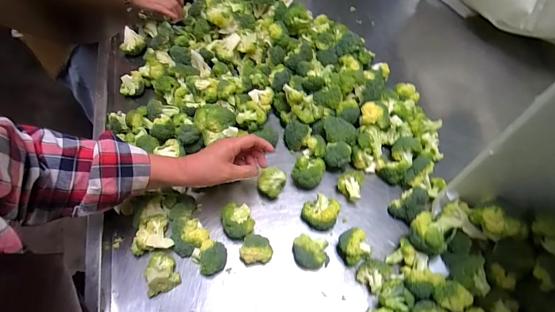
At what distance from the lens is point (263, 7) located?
0.77m

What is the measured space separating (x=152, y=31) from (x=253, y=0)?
0.26 meters

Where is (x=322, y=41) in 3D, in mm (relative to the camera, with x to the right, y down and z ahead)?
(101, -256, 681)

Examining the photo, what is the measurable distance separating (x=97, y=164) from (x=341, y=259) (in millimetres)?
369

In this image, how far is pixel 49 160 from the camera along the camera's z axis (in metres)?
0.34

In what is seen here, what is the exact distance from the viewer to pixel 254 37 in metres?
0.66

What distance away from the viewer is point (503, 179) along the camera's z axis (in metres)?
0.43

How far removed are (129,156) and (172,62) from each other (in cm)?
37.0

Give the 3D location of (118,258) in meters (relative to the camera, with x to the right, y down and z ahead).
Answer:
(-0.245, 0.158, 0.471)

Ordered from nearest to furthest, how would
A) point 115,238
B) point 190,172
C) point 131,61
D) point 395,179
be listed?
point 190,172 → point 115,238 → point 395,179 → point 131,61

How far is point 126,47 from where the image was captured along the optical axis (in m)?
0.71

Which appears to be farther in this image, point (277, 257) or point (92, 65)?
point (92, 65)

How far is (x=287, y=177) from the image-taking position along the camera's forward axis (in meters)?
0.57

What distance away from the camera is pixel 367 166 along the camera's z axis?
0.56m

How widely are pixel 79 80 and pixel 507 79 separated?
46.59 inches

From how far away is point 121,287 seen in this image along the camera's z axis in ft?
1.48

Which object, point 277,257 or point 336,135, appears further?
point 336,135

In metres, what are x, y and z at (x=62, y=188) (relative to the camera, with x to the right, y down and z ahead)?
(-0.245, 0.038, 0.348)

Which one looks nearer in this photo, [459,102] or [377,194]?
[377,194]

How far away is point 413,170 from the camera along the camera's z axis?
53.8 centimetres

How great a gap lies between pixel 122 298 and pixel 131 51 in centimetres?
53.9

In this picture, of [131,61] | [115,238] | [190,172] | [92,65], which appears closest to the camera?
[190,172]

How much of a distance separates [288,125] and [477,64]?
0.61m
